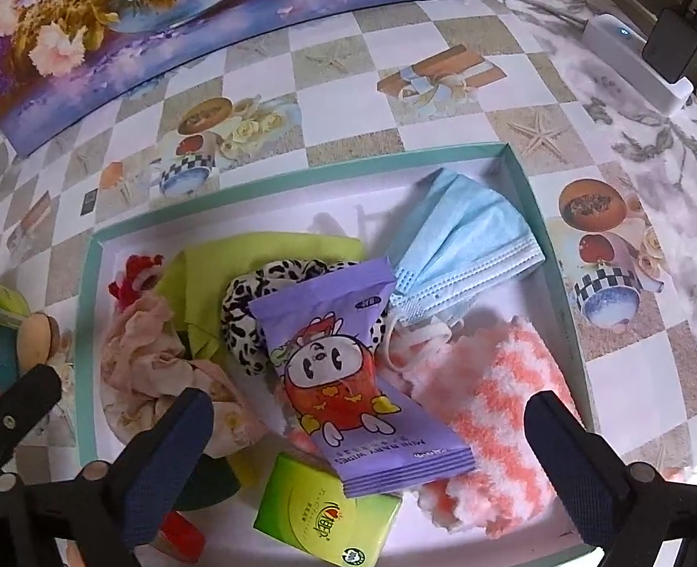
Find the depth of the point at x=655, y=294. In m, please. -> 0.178 metres.
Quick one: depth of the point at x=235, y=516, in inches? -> 7.1 inches.
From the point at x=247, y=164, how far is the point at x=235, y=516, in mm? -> 234 millimetres.
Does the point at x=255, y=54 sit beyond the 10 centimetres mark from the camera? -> Yes.
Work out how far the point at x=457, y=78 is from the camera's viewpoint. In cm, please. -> 25.2 centimetres.
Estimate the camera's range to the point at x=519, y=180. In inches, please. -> 7.6 inches.
